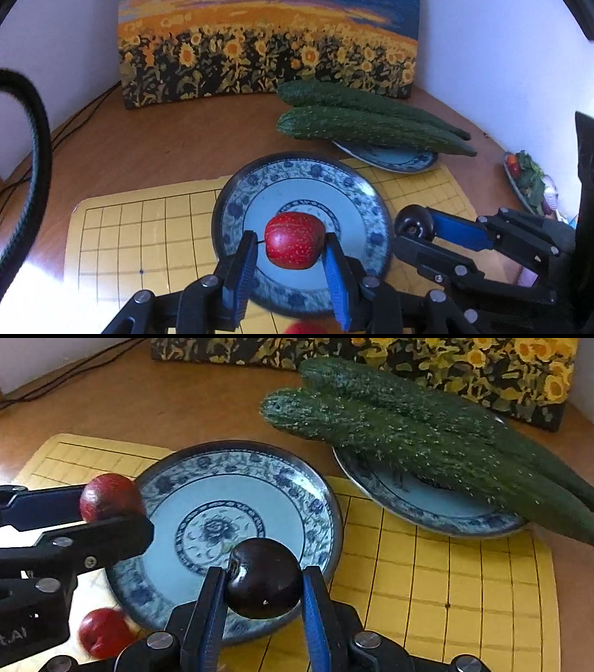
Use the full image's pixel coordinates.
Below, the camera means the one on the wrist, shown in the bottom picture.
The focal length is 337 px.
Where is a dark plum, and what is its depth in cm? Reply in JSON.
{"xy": [264, 578], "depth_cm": 10.7}
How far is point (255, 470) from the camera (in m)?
0.237
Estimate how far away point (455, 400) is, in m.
0.203
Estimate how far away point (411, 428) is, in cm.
18.4
